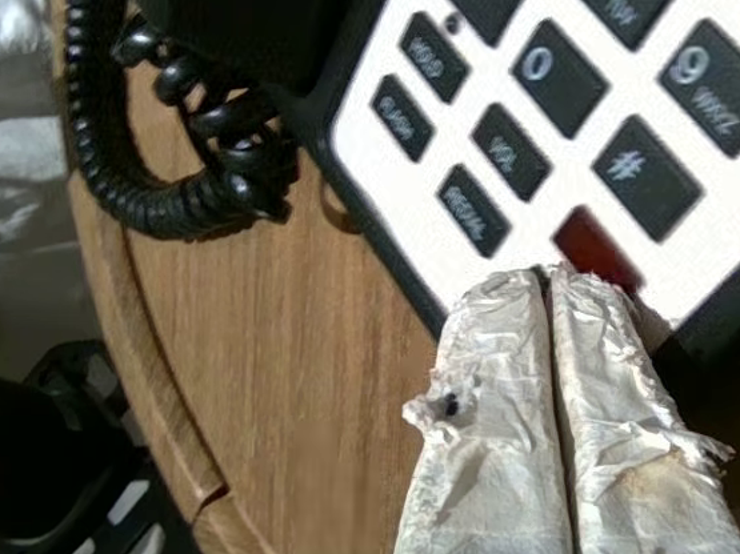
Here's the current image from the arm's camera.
The spot at pixel [395, 474] vs the spot at pixel [515, 121]: how much deeper into the scene is the first, in centimetres?
7
Do you think the red key at [591, 245] or the spot at pixel [206, 21] is closer to the camera?
red key at [591, 245]
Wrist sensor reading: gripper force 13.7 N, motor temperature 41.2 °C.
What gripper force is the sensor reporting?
13.7 N.
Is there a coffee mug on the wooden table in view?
No, there is no coffee mug in view on the table.
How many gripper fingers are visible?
Two fingers.
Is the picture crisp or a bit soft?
It is a bit soft, with the lettering on the phone's keys somewhat blurred.
